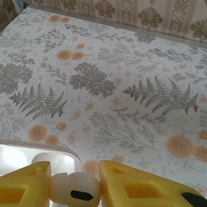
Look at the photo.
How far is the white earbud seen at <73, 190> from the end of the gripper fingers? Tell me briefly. The white earbud seen at <73, 190> sits 0.012 metres from the gripper's fingertips.
